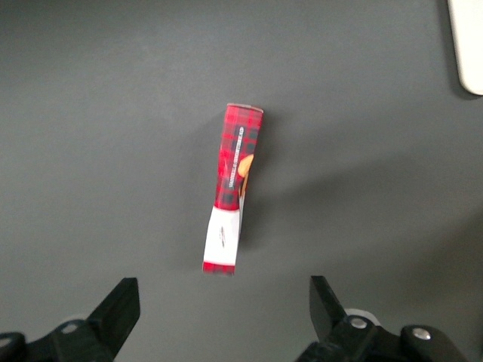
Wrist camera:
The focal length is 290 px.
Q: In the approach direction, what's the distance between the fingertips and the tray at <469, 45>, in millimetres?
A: The tray at <469, 45> is 256 mm ahead.
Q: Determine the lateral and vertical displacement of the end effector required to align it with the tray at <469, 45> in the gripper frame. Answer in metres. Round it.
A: Move 0.31 m to the right and 0.20 m up.
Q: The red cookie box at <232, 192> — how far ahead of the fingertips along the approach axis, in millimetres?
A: About 170 mm, forward only.
